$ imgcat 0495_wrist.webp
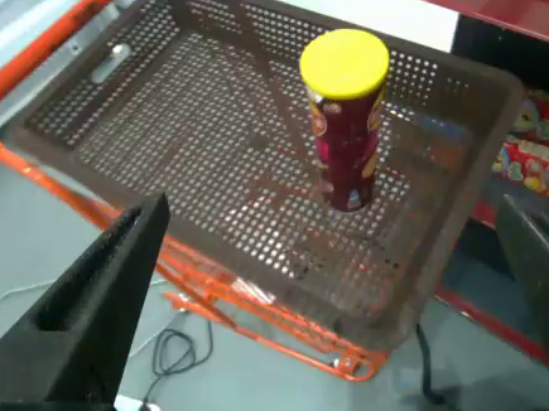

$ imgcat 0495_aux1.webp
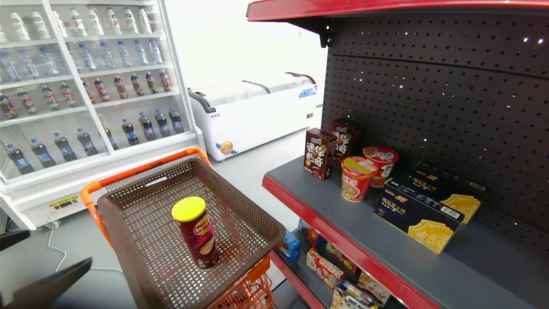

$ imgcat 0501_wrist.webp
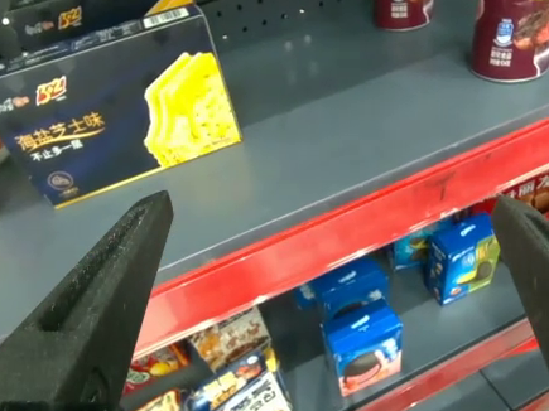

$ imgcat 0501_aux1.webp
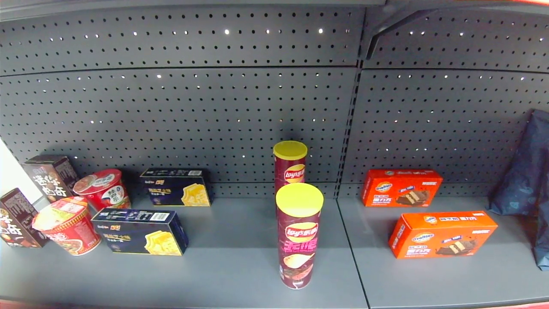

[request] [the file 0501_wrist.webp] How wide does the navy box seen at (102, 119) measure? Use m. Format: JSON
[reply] {"value_m": 0.106}
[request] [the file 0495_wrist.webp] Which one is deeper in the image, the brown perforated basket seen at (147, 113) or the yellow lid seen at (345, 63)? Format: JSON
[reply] {"value": "brown perforated basket"}
